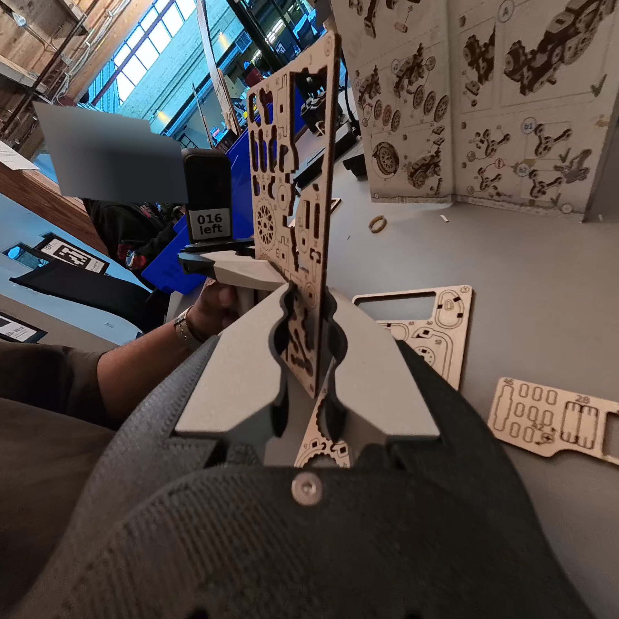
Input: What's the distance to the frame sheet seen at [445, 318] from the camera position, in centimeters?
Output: 16.0
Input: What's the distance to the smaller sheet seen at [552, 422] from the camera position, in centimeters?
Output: 10.5
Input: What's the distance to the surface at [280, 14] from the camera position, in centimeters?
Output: 387.7
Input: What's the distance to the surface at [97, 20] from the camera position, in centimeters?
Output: 409.5
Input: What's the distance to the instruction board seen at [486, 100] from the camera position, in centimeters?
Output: 15.4
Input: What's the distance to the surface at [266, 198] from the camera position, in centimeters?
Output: 15.9
